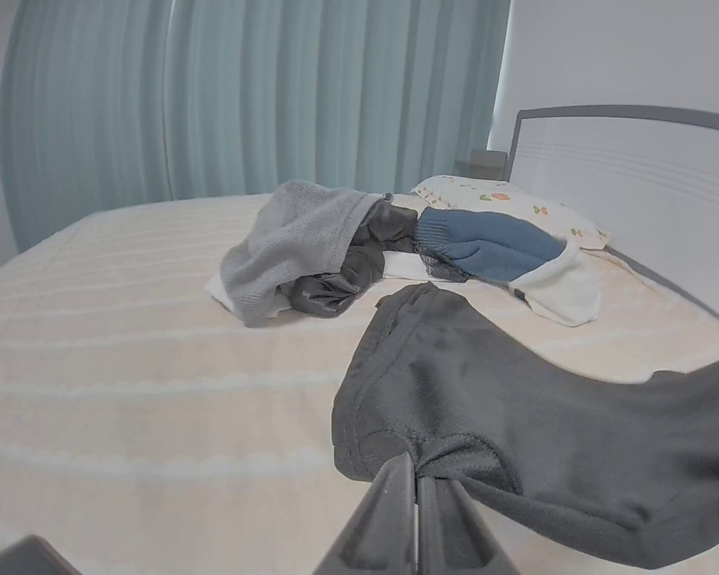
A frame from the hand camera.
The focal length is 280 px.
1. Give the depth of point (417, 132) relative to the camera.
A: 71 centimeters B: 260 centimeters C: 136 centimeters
C
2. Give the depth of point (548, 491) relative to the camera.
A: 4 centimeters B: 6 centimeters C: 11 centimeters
C
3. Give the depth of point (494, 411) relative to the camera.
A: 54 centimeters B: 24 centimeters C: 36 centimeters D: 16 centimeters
D
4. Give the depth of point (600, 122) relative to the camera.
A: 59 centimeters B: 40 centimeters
A
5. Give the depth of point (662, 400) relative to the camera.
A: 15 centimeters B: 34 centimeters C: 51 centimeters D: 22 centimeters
A
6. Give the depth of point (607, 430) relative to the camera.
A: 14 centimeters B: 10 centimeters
A
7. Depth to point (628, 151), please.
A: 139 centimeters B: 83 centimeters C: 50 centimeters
C
